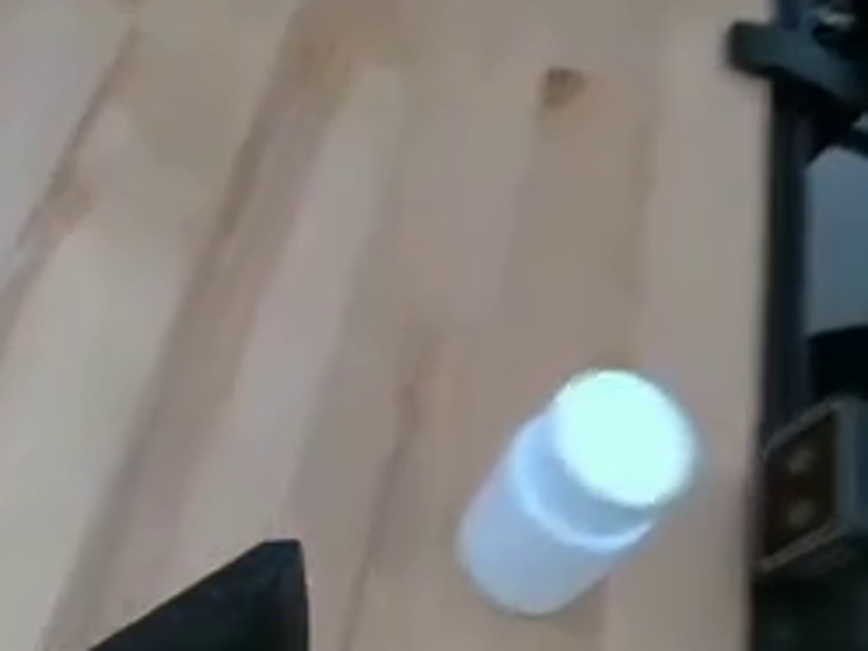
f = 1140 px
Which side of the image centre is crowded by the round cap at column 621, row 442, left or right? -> Right.
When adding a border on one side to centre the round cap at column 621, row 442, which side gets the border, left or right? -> Right.
